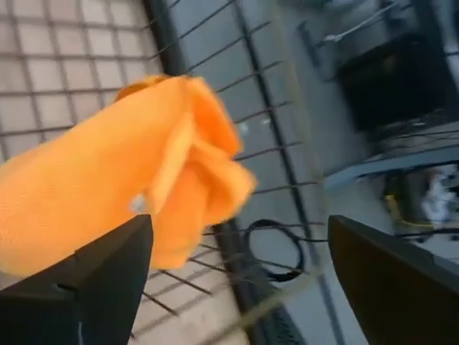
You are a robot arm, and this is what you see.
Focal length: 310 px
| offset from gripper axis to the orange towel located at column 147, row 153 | left by 4.8 centimetres, up by 0.4 centimetres |
